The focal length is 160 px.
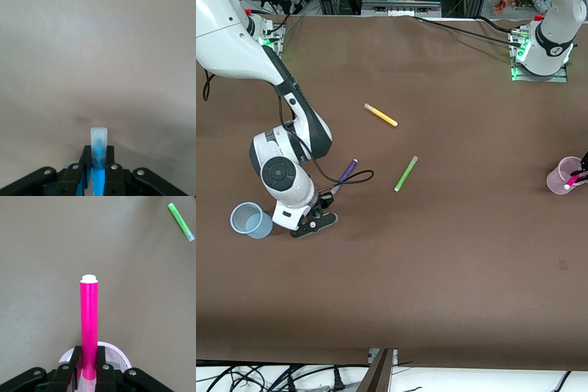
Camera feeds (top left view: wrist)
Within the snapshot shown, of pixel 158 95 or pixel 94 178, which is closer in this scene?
pixel 94 178

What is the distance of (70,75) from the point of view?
0.177 metres

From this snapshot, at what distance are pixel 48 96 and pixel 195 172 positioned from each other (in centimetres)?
19.5

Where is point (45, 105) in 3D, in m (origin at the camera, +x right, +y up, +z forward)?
(-0.059, -0.009, 0.185)

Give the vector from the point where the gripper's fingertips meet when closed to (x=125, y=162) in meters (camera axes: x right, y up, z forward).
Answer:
(0.030, -0.017, 0.020)

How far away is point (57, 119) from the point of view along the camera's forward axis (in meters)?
0.186

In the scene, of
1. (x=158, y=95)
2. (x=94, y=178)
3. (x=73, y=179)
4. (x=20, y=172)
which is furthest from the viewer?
(x=20, y=172)

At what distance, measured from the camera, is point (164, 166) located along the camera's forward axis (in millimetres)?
182

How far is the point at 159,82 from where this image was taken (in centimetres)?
16.8

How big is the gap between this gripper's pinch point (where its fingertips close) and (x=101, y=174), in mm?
21

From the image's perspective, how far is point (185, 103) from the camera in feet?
0.555

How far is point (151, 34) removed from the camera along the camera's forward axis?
0.531 feet

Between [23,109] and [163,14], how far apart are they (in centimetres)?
18.5

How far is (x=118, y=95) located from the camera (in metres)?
0.175

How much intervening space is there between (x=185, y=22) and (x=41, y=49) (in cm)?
15.5

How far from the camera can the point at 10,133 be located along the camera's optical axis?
0.194m

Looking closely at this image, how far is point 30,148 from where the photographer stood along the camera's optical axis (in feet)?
0.639

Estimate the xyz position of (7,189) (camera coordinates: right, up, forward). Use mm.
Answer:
(-55, -55, 99)

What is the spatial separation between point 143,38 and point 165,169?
15.4 centimetres

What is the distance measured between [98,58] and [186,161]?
15.8cm

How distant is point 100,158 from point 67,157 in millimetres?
63

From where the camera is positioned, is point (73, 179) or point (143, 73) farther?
point (143, 73)

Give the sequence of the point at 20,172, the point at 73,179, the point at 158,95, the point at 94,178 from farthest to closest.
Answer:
the point at 20,172 → the point at 158,95 → the point at 94,178 → the point at 73,179

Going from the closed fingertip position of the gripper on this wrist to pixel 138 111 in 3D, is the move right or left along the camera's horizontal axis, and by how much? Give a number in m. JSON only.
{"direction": "right", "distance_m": 0.043}

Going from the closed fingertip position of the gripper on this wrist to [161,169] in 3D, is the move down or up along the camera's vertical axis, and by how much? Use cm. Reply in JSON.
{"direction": "down", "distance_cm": 2.6}

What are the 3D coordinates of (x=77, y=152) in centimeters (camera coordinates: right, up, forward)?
(-2.4, -6.5, 19.0)

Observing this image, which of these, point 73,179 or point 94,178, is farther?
point 94,178
